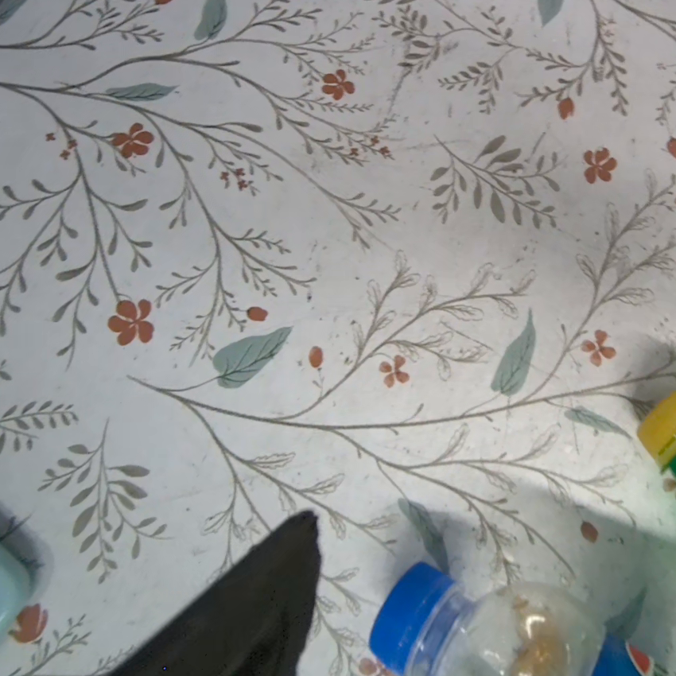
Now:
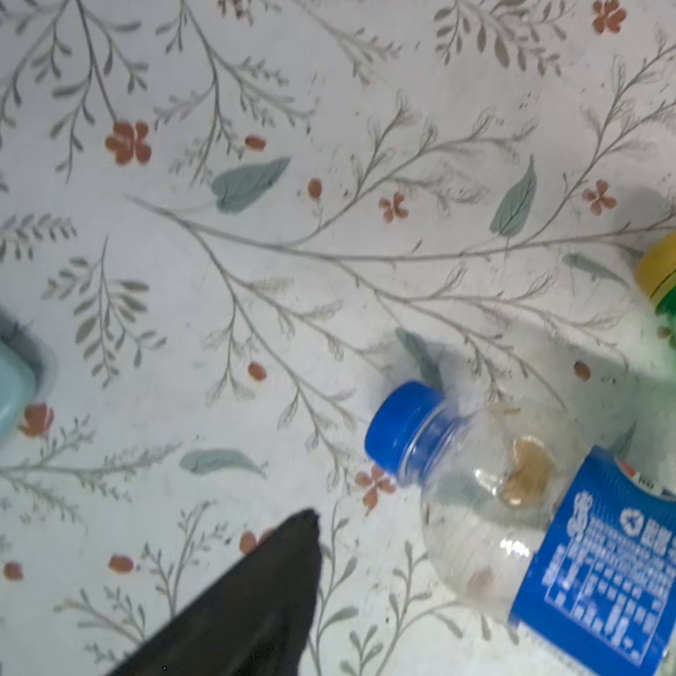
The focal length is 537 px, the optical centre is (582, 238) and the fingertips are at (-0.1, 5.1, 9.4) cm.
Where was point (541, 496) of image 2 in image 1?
out of view
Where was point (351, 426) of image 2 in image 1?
[354, 609]
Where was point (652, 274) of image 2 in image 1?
[657, 436]
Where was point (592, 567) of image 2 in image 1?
out of view
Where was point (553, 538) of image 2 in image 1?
out of view
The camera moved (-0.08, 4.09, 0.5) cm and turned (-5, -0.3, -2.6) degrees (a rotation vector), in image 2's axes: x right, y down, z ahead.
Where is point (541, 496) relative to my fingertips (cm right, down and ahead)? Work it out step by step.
Match in image 1: out of view, so can't triangulate
Depth ≈ 19.5 cm
Right of the camera ≈ -1.5 cm
Down from the camera ≈ 8.8 cm
From the fingertips = (right, down, depth) - fingertips = (-1.5, 8.8, 19.5) - (-0.1, 5.1, 9.4) = (-1.4, 3.7, 10.1) cm
Would the fingertips close on that exact spot? no
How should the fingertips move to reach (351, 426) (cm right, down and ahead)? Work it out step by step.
Match in image 1: (354, 609)
Lens distortion: small, but non-square pixels can throw off triangulation
Depth ≈ 21.1 cm
Right of the camera ≈ -9.1 cm
Down from the camera ≈ 6.9 cm
From the fingertips = (right, down, depth) - fingertips = (-9.1, 6.9, 21.1) - (-0.1, 5.1, 9.4) = (-9.0, 1.8, 11.7) cm
Would the fingertips close on that exact spot? no
